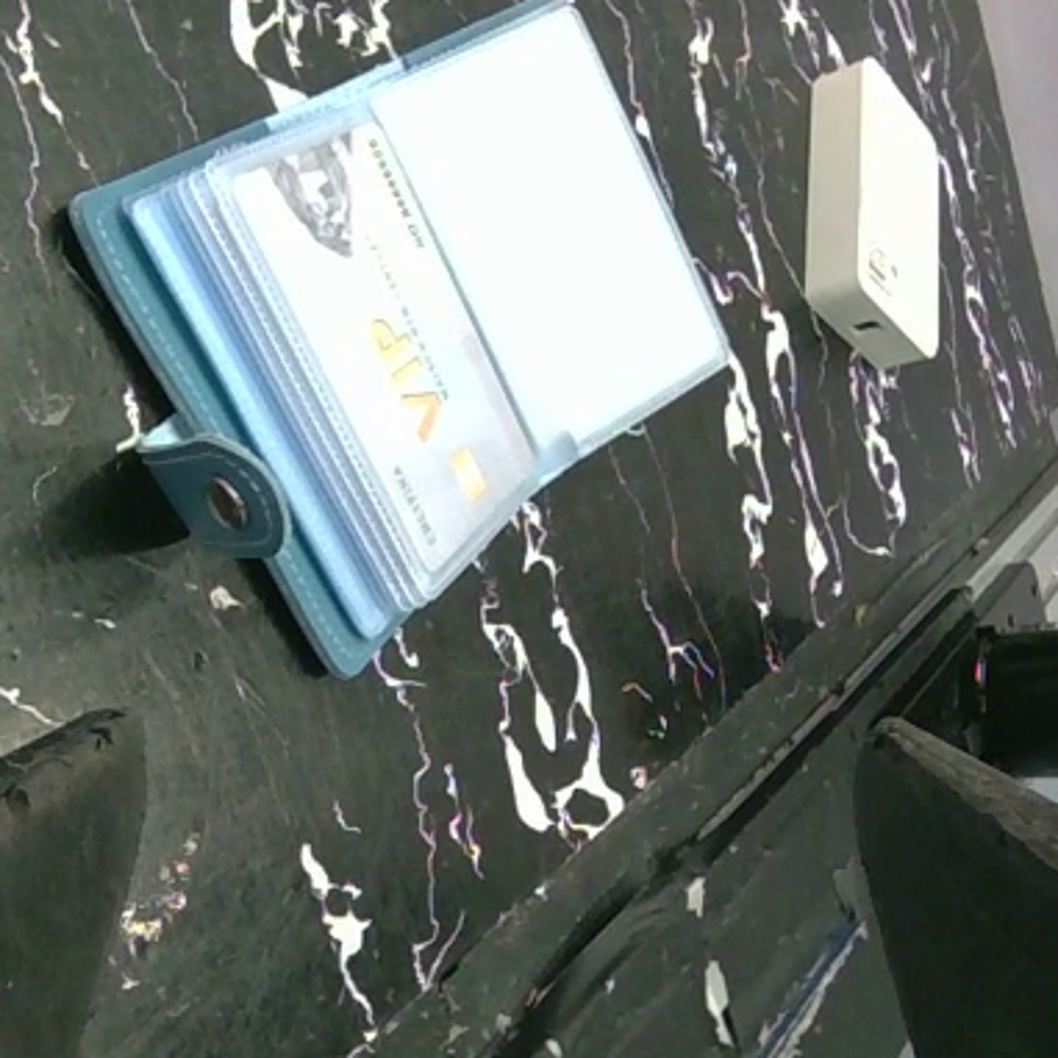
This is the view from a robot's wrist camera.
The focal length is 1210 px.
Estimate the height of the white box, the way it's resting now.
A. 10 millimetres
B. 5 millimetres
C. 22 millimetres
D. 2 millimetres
C
